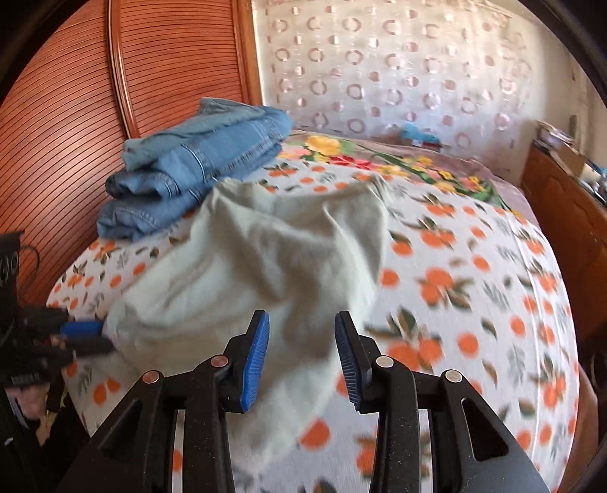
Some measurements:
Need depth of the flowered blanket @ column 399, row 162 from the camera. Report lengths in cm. 97.2 centimetres
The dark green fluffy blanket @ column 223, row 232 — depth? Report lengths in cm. This image doesn't seem to have a dark green fluffy blanket in it.
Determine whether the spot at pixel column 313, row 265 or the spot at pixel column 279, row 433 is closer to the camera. the spot at pixel column 279, row 433
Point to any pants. column 258, row 266
